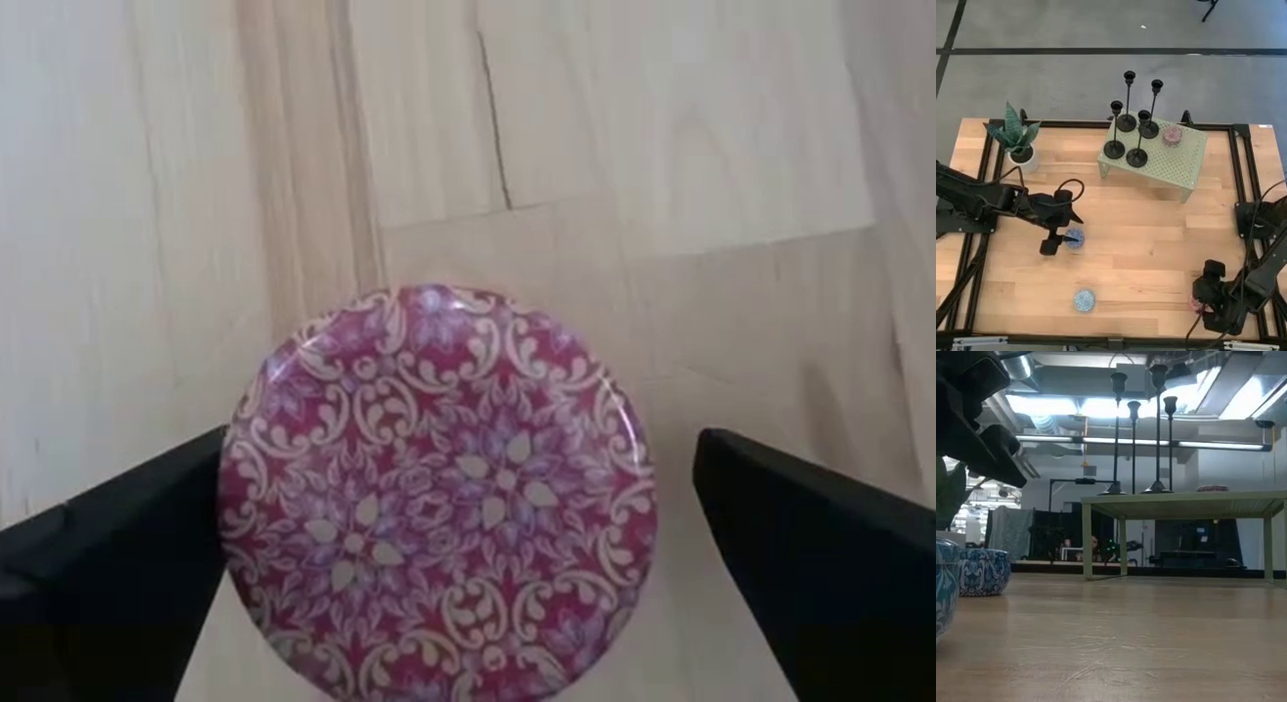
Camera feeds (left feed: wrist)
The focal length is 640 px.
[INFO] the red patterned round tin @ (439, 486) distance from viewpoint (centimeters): 8.3
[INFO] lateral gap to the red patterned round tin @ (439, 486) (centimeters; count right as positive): -0.8
